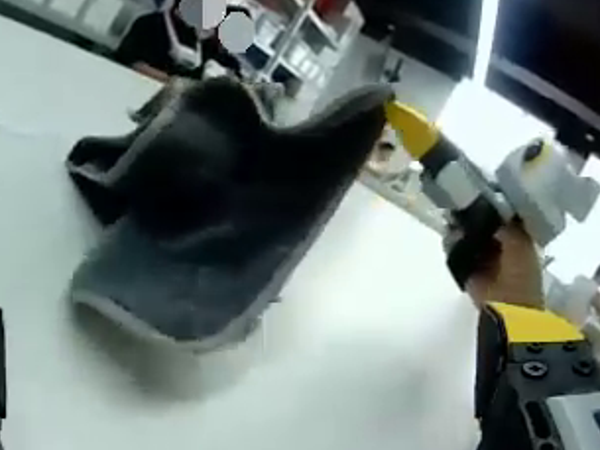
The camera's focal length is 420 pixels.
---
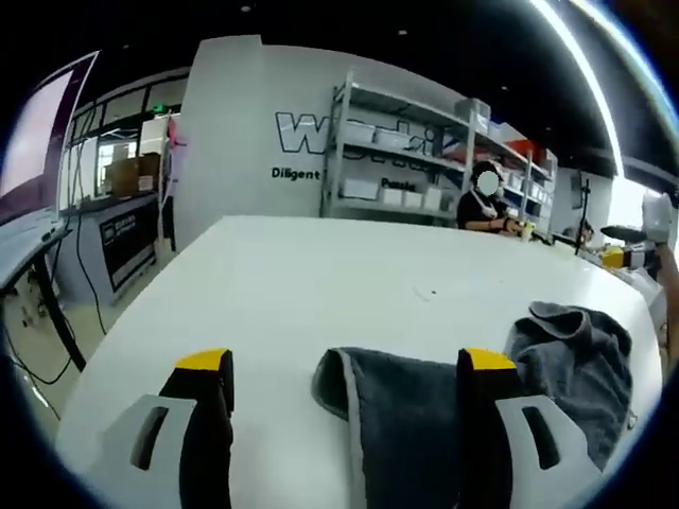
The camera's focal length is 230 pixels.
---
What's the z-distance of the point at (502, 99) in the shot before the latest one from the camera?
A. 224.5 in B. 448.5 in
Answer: A
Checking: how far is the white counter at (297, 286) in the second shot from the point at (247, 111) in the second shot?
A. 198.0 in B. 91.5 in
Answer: B
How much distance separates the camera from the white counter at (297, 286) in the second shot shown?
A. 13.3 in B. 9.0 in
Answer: A
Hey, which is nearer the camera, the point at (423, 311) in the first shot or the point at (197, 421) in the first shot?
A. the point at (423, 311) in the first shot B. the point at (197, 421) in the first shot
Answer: B
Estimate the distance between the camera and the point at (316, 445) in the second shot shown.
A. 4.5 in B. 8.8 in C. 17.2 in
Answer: A
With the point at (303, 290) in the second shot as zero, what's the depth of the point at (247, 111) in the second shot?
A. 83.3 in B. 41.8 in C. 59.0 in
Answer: C
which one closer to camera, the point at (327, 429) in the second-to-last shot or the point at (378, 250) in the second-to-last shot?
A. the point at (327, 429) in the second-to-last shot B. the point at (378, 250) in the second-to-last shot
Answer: A
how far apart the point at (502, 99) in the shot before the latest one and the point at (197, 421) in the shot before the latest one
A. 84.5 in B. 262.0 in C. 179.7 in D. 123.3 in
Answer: B
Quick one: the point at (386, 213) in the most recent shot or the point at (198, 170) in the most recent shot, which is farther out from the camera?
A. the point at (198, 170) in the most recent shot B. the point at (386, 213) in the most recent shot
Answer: B
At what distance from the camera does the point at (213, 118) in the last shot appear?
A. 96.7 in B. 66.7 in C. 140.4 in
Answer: B
